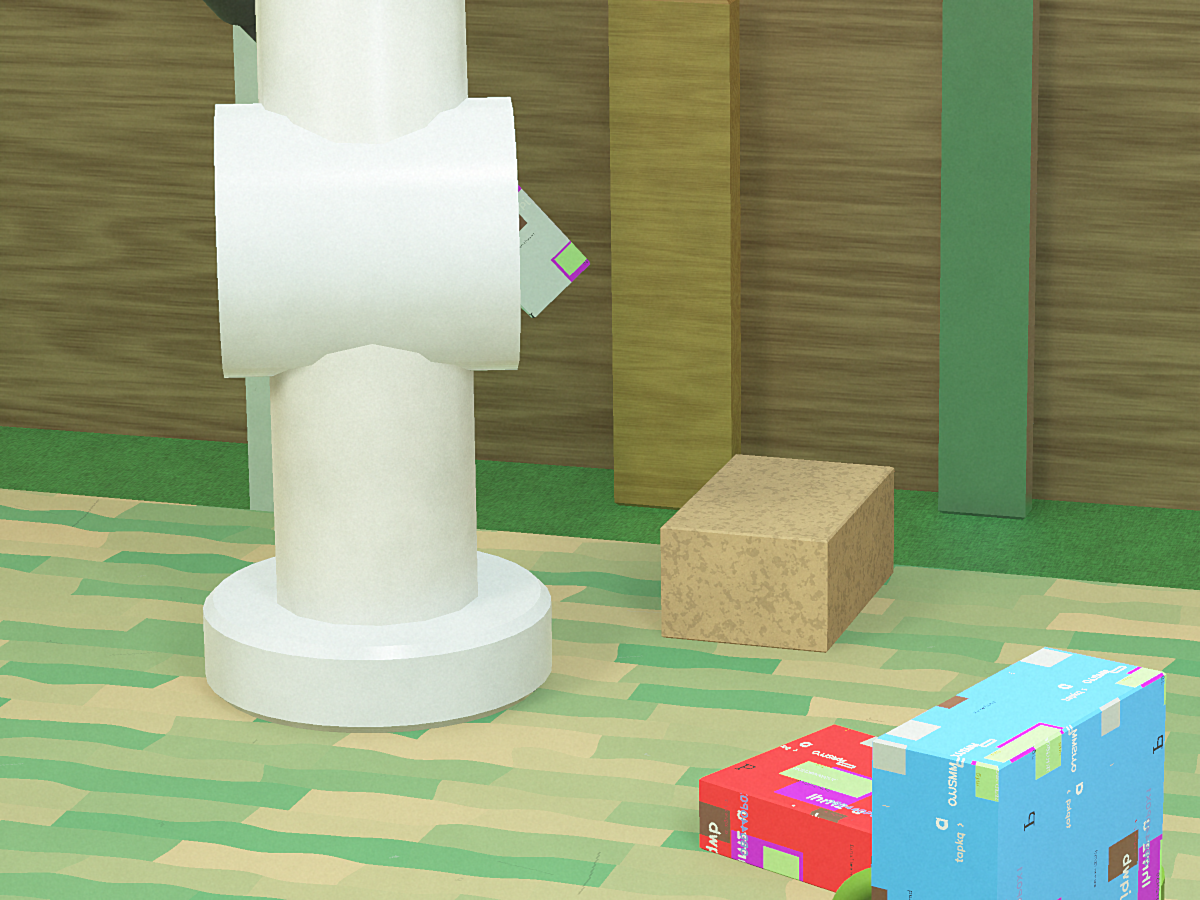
Question: Is the surface at (1151, 151) or is the box seen at (777, 553) the farther one from the camera?
Answer: The surface at (1151, 151).

Question: Tell me if the surface at (365, 636) is farther away than the surface at (1162, 769).
Answer: Yes.

Question: At what distance from the camera does the surface at (660, 249) appear? No need to be exact.
Answer: 4.7 m.

Question: What is the distance between the camera and the surface at (663, 51)? No need to be exact.
Answer: 4.6 m.

Question: If I'm looking through this camera, how far away is the surface at (1042, 852)? No need to be exact.
Answer: 1.2 m.

